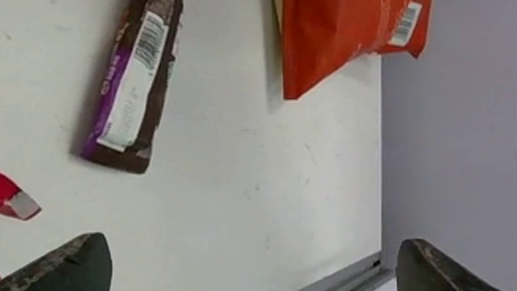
the black barcode at (149, 43) lateral side relative to the gripper: Left
the black barcode at (149, 43) forward separation from the gripper tips along the gripper's axis: 8.4 in
